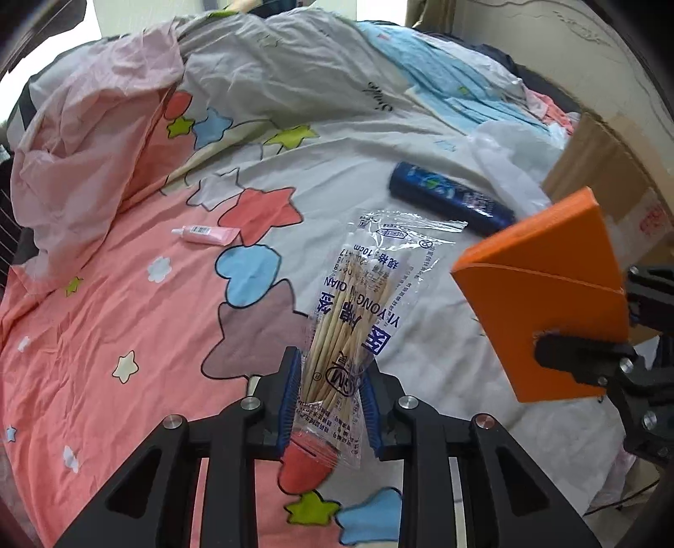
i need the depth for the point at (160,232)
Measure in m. It's about 0.232 metres away.
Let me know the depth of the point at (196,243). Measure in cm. Looks like 22.4 centimetres.
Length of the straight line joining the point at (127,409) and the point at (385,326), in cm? roughly 21.6 centimetres
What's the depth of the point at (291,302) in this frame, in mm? Estimated at 198 millimetres.
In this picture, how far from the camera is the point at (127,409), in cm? 15.3 centimetres from the camera.
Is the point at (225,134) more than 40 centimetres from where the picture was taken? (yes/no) No
